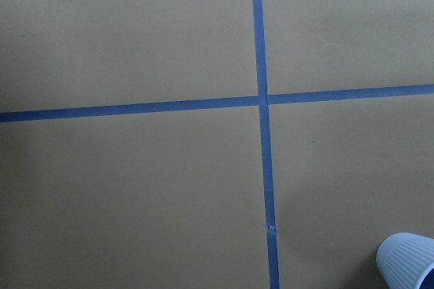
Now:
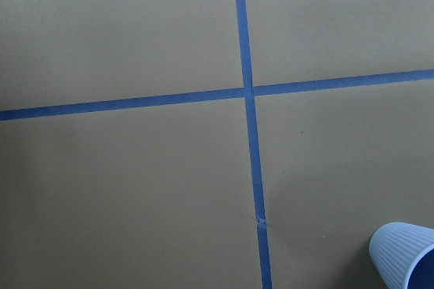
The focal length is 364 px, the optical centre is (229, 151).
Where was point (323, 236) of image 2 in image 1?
[332, 244]
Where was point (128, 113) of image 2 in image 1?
[144, 118]
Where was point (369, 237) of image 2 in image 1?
[376, 247]
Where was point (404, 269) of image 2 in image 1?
[413, 281]
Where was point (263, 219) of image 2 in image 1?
[273, 226]
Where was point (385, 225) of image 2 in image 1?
[393, 236]
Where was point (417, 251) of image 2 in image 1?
[427, 263]
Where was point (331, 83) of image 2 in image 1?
[344, 94]
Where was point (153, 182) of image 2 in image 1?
[165, 186]
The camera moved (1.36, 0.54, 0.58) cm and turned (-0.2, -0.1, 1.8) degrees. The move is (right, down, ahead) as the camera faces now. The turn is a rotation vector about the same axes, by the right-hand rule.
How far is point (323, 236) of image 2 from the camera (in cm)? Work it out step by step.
In image 1: (332, 244)
Lens distortion: small
Without the rotation = (332, 244) rotated by (0.2, 0.1, -1.8) degrees = (335, 239)
Shift in x = 335 − 323 = 12 px
Pixels from centre = 335 − 229 = 106 px
Depth = (focal length × move right − pixels from centre × move ahead) / shift = (364 × 1.36 − 106 × 0.58) / 12 = (495.04 − 61.48) / 12 = 433.56 / 12 = 36.1 cm
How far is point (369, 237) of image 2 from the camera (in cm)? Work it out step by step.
In image 1: (376, 247)
Lens distortion: small
Without the rotation = (376, 247) rotated by (0.2, 0.1, -1.8) degrees = (380, 241)
Shift in x = 380 − 369 = 11 px
Pixels from centre = 380 − 229 = 151 px
Depth = (focal length × move right − pixels from centre × move ahead) / shift = (364 × 1.36 − 151 × 0.58) / 11 = (495.04 − 87.58) / 11 = 407.46 / 11 = 37.0 cm
